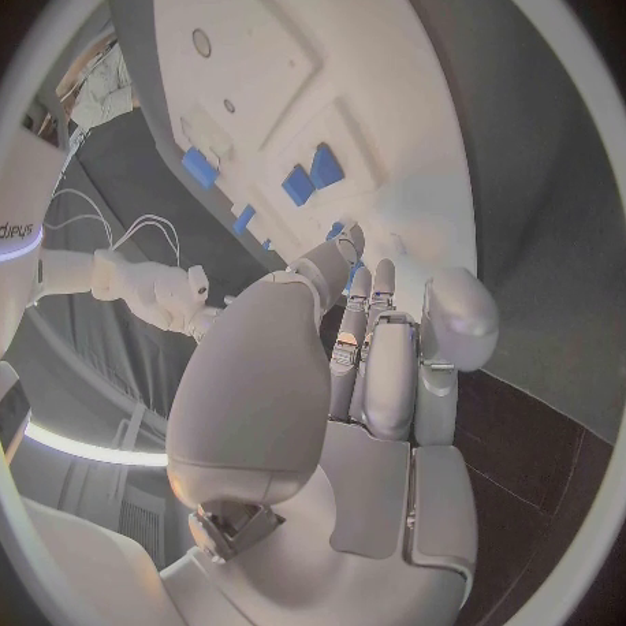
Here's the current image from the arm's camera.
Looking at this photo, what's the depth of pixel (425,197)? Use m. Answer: 0.091 m.
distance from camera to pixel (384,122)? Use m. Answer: 0.072 m.
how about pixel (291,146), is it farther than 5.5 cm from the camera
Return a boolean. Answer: True
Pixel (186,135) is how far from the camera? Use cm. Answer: 17.0 cm.
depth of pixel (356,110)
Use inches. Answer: 3.0 in.
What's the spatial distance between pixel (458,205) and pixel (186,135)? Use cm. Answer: 30.1 cm.
